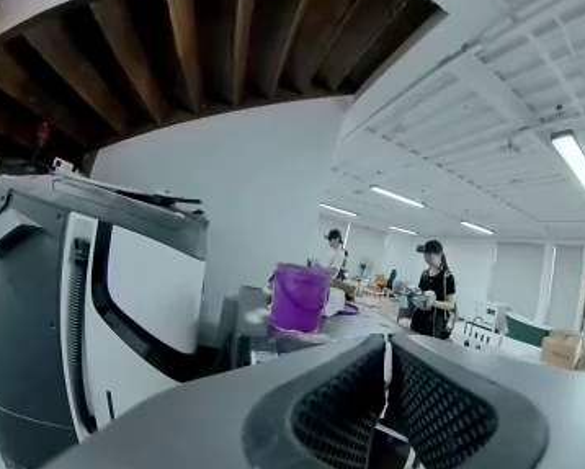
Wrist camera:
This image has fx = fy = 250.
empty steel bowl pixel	not in view
lens-to-tub distance	65.9 cm
